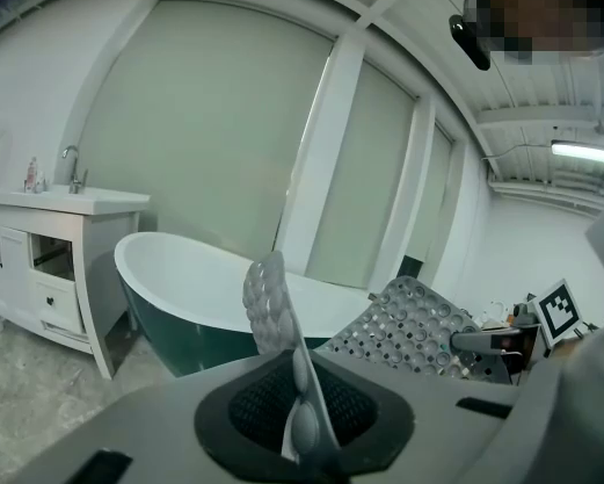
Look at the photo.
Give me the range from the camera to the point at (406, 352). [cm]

24.3 cm

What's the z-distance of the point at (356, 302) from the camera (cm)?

105.2 cm

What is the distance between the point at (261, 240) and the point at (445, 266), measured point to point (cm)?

219.3 cm

